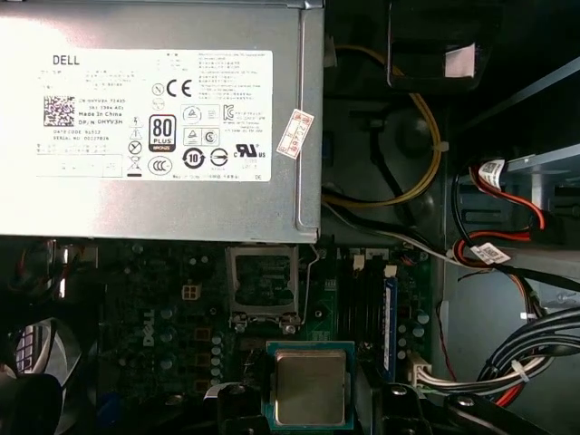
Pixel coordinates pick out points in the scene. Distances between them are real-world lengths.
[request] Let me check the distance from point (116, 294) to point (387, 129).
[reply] 23.2 cm
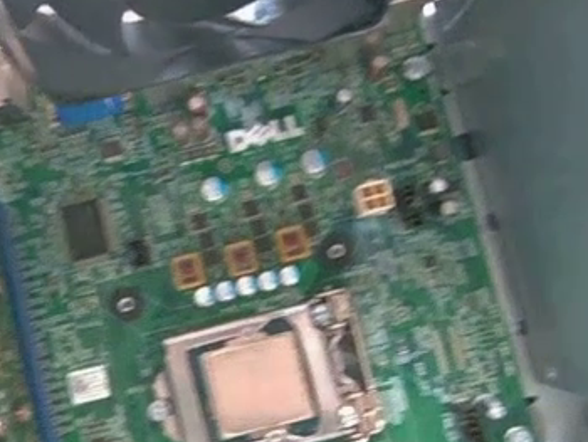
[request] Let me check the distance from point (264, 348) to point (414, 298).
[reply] 5.5 cm
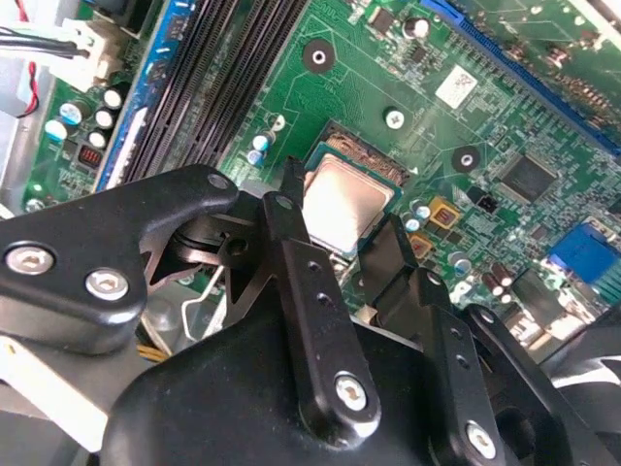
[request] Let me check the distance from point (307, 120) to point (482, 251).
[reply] 10.6 cm
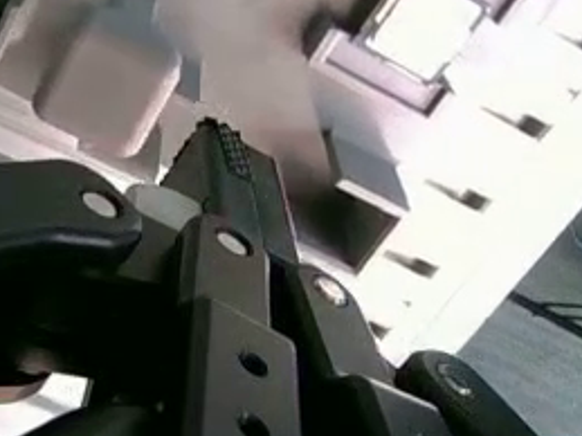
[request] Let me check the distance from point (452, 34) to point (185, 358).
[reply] 27.6 cm
